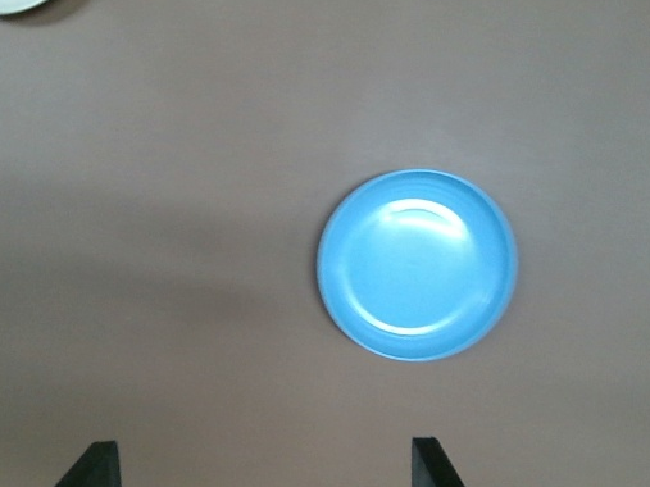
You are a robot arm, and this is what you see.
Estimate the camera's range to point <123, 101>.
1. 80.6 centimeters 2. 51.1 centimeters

2

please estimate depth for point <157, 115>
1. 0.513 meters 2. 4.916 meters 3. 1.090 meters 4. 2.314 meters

1

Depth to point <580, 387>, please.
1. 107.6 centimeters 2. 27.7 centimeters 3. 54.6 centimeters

3

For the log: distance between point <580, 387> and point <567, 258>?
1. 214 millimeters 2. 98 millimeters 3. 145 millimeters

3

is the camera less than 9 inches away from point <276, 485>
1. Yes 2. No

2

